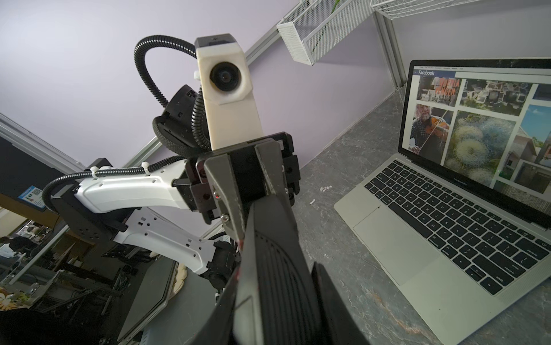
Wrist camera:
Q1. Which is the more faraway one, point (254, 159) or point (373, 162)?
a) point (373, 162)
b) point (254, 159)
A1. a

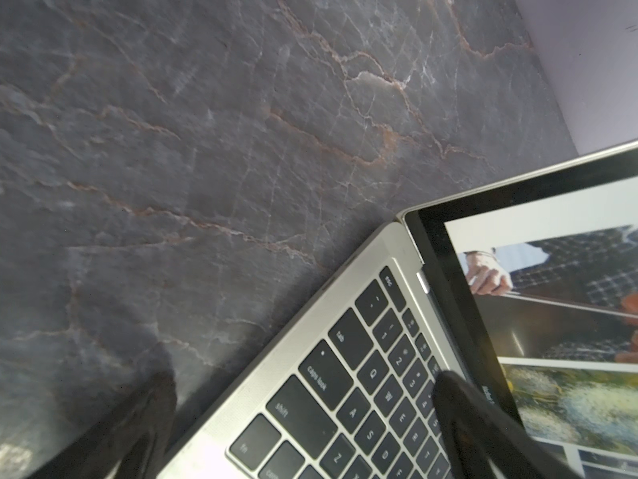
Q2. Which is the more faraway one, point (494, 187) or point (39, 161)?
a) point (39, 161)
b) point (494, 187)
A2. b

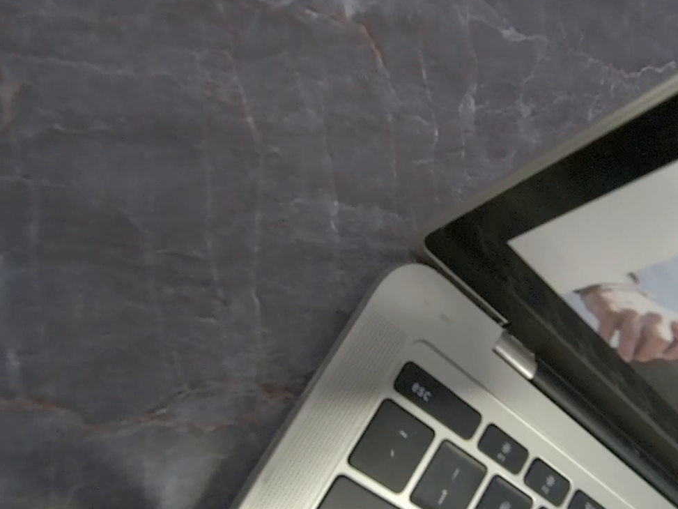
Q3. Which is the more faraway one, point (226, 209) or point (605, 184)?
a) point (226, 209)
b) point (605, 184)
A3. a

